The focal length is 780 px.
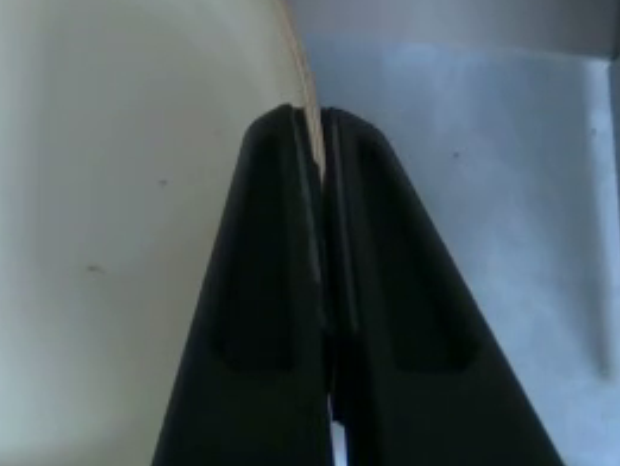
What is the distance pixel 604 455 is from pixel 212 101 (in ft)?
3.046

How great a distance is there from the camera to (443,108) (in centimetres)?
93.8

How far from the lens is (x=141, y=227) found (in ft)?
0.529

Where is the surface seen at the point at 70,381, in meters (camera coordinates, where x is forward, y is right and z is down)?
(0.166, -0.051, 0.031)

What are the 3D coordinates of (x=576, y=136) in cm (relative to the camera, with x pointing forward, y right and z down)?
(91.6, 30.6, -11.3)

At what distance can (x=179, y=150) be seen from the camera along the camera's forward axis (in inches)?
6.16

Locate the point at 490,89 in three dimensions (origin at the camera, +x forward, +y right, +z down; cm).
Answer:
(92.7, 21.2, -17.2)

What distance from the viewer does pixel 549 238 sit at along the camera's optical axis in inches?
36.90

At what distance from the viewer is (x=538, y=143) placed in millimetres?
924

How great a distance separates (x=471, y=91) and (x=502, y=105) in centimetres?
3.9

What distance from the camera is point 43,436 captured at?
165mm

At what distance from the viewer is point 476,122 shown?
0.933 meters

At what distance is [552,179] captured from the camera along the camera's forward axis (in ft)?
3.043

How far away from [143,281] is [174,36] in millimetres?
51

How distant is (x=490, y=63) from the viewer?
3.021 feet
